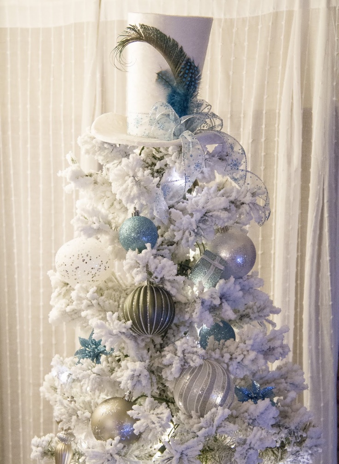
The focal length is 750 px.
Can you estimate how wide the blue peacock feather actually is in m? Answer: About 0.06 m
Can you estimate how wide the white and silver striped ornament at [203, 388] actually is in m? Answer: About 0.10 m
Based on this photo, what's the distance between the white top hat at [149, 78] and the white and silver striped ornament at [203, 388] in m? Answer: About 0.55 m
how far between the silver glitter ribbon at [196, 153] and the blue peacock feather at [176, 63]
[m] Answer: About 0.17 m
The white top hat: how long in m? Answer: About 0.25 m
